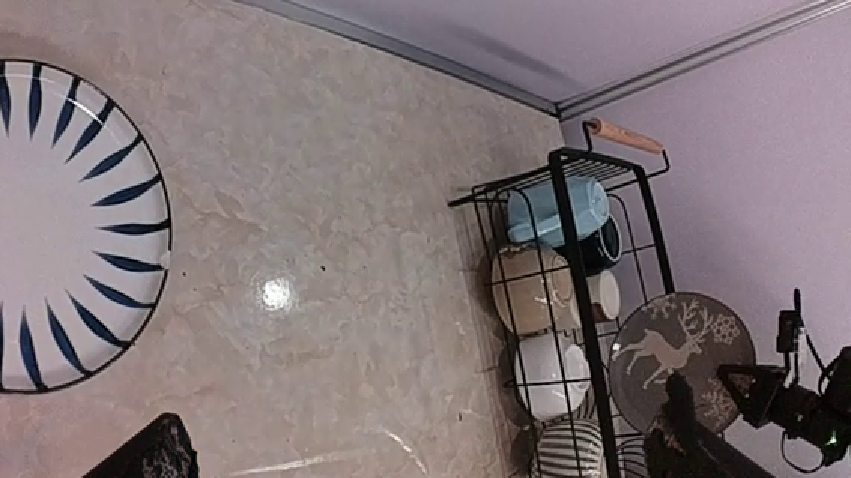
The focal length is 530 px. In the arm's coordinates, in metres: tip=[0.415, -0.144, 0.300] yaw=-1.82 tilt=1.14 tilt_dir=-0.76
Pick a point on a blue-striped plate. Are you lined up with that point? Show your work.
Blue-striped plate: pixel (50, 218)
Where the gripper would land if lowered straight down: (84, 407)
Offset right in the picture ≈ -0.048 m
Offset up in the picture ≈ 0.107 m
Picture right, in the arm's axes = (cos(yaw), sin(yaw)) = (cos(-1.82), sin(-1.82)) = (-0.247, -0.969)
Picture up, in the arm's axes = (-sin(yaw), cos(yaw)) = (0.969, -0.247)
Move = offset right * picture right + offset up * picture up = -0.048 * (-0.247, -0.969) + 0.107 * (0.969, -0.247) = (0.116, 0.020) m
New position = tip + move = (0.415, -0.144) + (0.116, 0.020) = (0.531, -0.124) m
Length of the move = sqrt(0.116^2 + 0.020^2) = 0.118 m
Lined up (within 0.02 m)? 0.118 >= 0.02, so no
